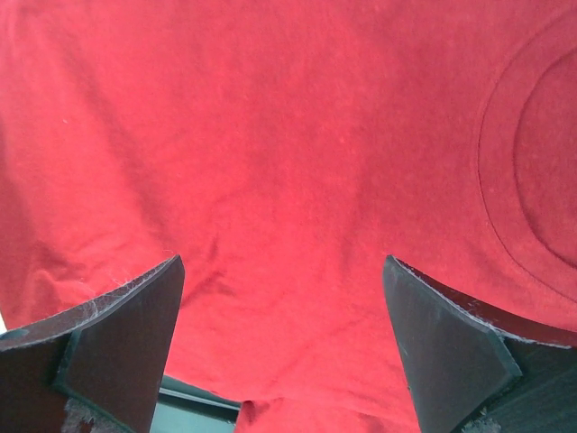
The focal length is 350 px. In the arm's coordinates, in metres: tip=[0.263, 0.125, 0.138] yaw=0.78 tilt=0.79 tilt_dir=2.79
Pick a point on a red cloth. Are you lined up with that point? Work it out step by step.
Red cloth: pixel (285, 143)
Going straight down, the gripper lands at: (350, 219)
Offset right in the picture ≈ -0.051 m
Offset up in the picture ≈ 0.056 m
Picture right, in the arm's axes = (cos(yaw), sin(yaw)) = (cos(0.78), sin(0.78)) = (0.711, 0.703)
Picture up, in the arm's axes = (-sin(yaw), cos(yaw)) = (-0.703, 0.711)
Move = offset right × picture right + offset up × picture up = -0.051 × (0.711, 0.703) + 0.056 × (-0.703, 0.711) = (-0.076, 0.004) m
Goal = tip + move = (0.263, 0.125) + (-0.076, 0.004) = (0.187, 0.129) m
Length of the move = √((-0.076)² + 0.004²) = 0.076 m
Lined up (within 0.02 m)? 0.076 ≥ 0.02, so no
